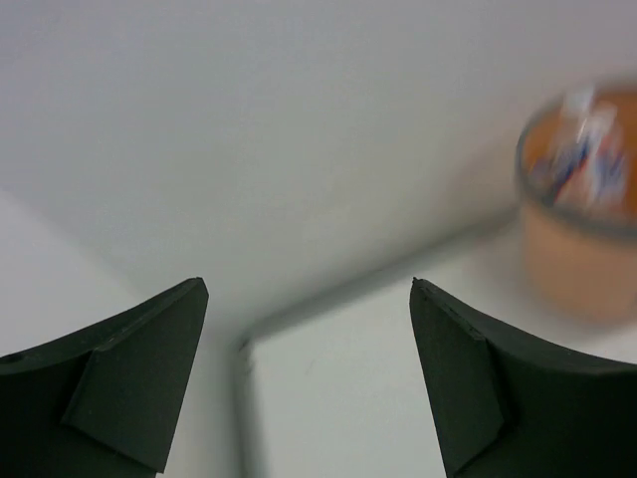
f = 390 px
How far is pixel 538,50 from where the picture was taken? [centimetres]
52.7 cm
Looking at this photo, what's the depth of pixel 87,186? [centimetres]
49.6 cm
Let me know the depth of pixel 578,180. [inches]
17.2 in
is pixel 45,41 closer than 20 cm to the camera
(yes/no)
No
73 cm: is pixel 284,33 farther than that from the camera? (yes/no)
No
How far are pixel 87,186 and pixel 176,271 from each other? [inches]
7.8 in
